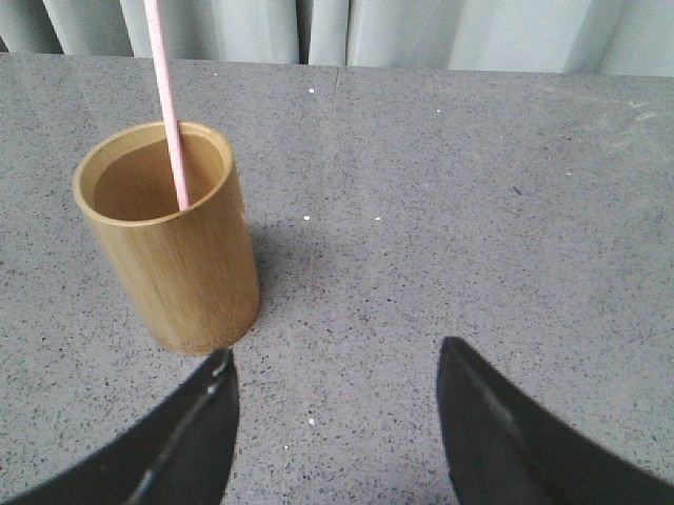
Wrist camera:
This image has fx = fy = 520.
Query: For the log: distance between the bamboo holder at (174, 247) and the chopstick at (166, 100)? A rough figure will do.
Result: About 85 millimetres.
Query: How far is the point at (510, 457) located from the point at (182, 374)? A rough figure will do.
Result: About 288 millimetres.
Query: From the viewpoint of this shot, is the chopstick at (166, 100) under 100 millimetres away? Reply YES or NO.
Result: NO.
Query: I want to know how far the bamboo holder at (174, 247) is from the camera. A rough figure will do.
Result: About 255 millimetres.
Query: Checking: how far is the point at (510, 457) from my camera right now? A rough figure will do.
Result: About 73 millimetres.
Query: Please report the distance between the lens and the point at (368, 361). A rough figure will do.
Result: About 336 millimetres.
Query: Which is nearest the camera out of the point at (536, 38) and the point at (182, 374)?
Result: The point at (182, 374).
